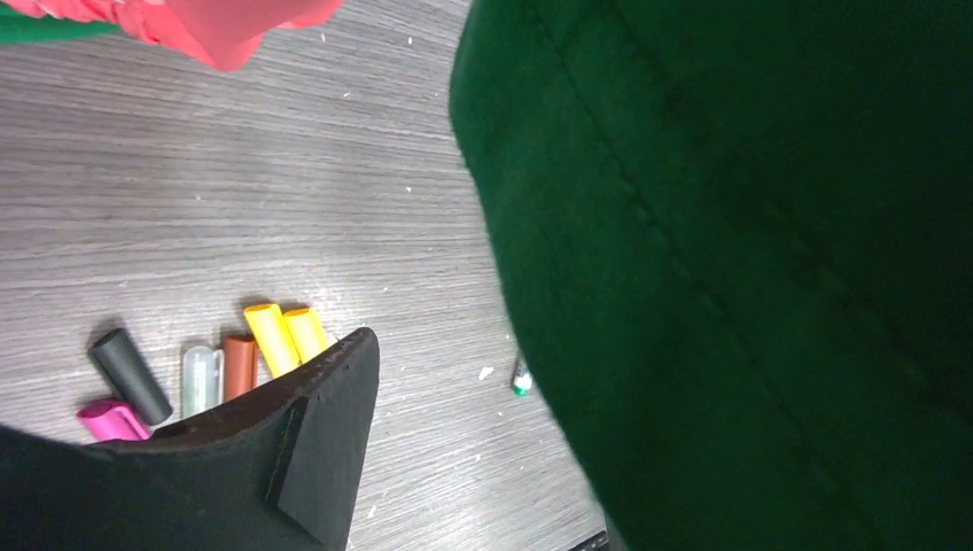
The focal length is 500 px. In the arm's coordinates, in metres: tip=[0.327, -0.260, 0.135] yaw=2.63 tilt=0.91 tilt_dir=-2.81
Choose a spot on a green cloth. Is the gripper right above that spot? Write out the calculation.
Green cloth: at (48, 25)
Spot straight below the gripper: (322, 270)
Gap right in the image ~ -0.084 m
Gap up in the image ~ 0.093 m
Image right, in the arm's axes = (cos(yaw), sin(yaw)) = (cos(2.63), sin(2.63)) = (-0.872, 0.490)
Image up, in the arm's axes = (-sin(yaw), cos(yaw)) = (-0.490, -0.872)
Move = gap right * image right + gap up * image up = -0.084 * (-0.872, 0.490) + 0.093 * (-0.490, -0.872) = (0.028, -0.122) m
New position = tip + move = (0.327, -0.260) + (0.028, -0.122) = (0.355, -0.382) m
Length of the move = sqrt(0.028**2 + (-0.122)**2) = 0.125 m
Lined up (within 0.02 m)? 0.125 >= 0.02, so no
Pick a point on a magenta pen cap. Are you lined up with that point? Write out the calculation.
Magenta pen cap: at (109, 419)
Spot straight below the gripper: (322, 270)
Gap right in the image ~ -0.089 m
Gap up in the image ~ -0.043 m
Image right, in the arm's axes = (cos(yaw), sin(yaw)) = (cos(2.63), sin(2.63)) = (-0.872, 0.490)
Image up, in the arm's axes = (-sin(yaw), cos(yaw)) = (-0.490, -0.872)
Move = gap right * image right + gap up * image up = -0.089 * (-0.872, 0.490) + (-0.043) * (-0.490, -0.872) = (0.099, -0.006) m
New position = tip + move = (0.327, -0.260) + (0.099, -0.006) = (0.426, -0.266) m
Length of the move = sqrt(0.099**2 + (-0.006)**2) = 0.099 m
Lined up (within 0.02 m)? 0.099 >= 0.02, so no
